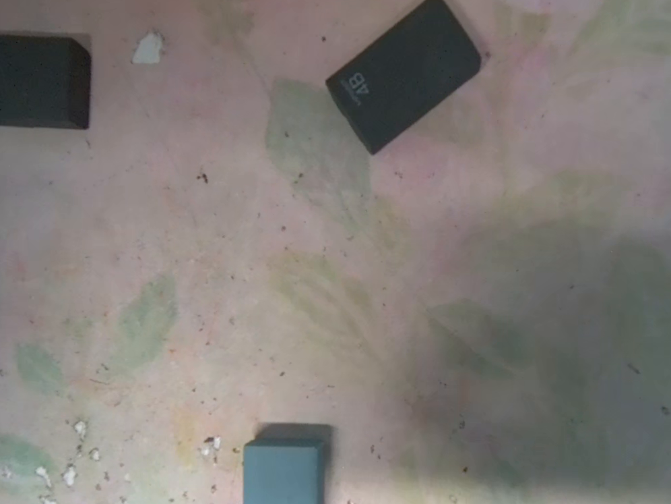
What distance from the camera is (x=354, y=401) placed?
0.494ft

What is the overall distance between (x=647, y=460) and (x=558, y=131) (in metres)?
0.107

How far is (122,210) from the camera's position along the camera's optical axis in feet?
0.571

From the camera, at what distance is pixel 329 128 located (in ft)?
0.538

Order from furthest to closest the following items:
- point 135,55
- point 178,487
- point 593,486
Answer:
1. point 135,55
2. point 178,487
3. point 593,486

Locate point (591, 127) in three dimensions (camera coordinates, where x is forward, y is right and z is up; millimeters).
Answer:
(147, 86, 38)

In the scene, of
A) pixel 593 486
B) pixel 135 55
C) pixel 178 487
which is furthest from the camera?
pixel 135 55

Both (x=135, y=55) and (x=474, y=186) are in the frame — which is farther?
(x=135, y=55)

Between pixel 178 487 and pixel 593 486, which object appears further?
pixel 178 487

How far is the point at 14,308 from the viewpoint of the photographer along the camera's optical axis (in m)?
0.177

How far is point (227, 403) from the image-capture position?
0.159m

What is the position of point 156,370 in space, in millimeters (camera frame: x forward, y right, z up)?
(165, -60, -39)

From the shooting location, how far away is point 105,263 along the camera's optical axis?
0.173m

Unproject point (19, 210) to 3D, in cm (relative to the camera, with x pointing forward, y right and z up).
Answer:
(18.1, -10.6, 1.1)

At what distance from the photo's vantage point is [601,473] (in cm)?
13.1

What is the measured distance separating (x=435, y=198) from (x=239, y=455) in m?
0.106

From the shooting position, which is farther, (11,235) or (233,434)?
(11,235)

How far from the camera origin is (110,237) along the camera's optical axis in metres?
0.174

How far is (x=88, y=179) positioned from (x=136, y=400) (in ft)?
0.239

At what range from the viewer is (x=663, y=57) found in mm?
145

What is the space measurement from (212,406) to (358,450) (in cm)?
5.2

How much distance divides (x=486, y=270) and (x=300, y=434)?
0.082 meters

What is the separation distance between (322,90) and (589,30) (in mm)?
91
